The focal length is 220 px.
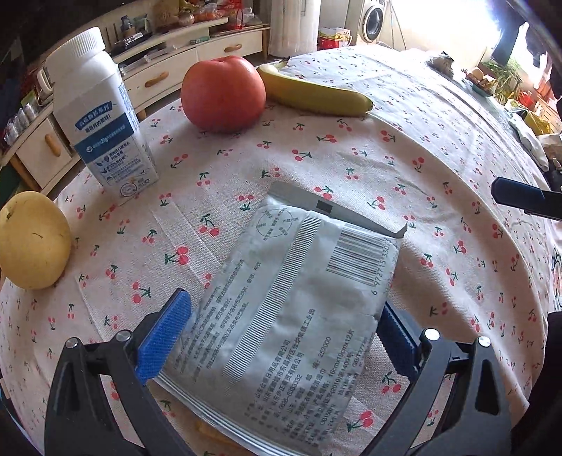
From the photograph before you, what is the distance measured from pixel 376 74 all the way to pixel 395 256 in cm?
36.6

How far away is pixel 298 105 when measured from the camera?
0.190m

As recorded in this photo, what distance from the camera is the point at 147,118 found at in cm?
18.9

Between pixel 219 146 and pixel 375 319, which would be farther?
pixel 219 146

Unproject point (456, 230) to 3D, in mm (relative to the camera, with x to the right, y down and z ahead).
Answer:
(153, 2, 138)

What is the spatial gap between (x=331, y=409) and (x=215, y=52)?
4.841 feet

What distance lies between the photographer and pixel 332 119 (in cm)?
18.8

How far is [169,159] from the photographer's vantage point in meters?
0.163

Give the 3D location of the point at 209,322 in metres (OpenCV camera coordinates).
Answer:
(-0.034, 0.046, 0.097)

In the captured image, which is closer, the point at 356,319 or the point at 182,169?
the point at 356,319

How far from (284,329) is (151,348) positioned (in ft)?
0.189

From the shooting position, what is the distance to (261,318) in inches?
3.66

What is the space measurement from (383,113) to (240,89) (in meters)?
0.172

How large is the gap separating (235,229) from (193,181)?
5.5cm

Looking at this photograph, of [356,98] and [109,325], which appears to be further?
[356,98]

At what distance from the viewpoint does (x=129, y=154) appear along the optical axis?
0.117 meters

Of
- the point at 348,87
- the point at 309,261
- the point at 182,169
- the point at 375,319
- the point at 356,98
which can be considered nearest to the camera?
the point at 375,319

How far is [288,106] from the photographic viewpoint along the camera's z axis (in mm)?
199

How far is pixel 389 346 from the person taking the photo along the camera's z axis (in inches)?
2.99

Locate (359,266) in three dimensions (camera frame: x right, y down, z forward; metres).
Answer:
(0.040, 0.018, 0.098)

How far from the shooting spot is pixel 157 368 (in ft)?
0.210

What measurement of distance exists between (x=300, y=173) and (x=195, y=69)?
124 millimetres

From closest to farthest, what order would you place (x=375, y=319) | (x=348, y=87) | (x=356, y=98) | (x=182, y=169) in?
(x=375, y=319)
(x=182, y=169)
(x=356, y=98)
(x=348, y=87)
